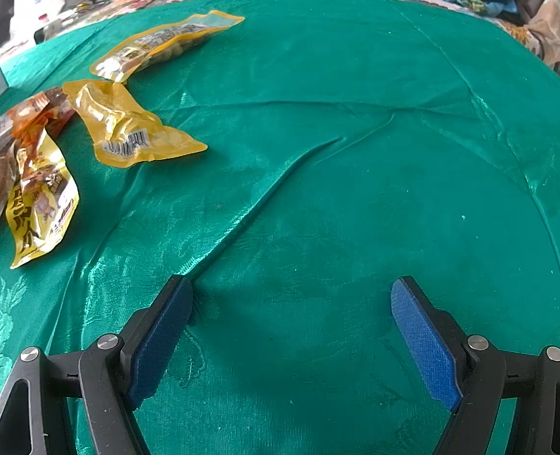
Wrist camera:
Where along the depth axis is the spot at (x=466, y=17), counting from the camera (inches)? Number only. 13.5
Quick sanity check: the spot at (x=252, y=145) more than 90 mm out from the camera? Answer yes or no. yes
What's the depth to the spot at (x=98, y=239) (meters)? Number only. 0.135
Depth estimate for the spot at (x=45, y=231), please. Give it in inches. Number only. 5.1
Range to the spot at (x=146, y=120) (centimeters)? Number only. 15.7
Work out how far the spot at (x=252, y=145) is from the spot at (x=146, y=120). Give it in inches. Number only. 2.6
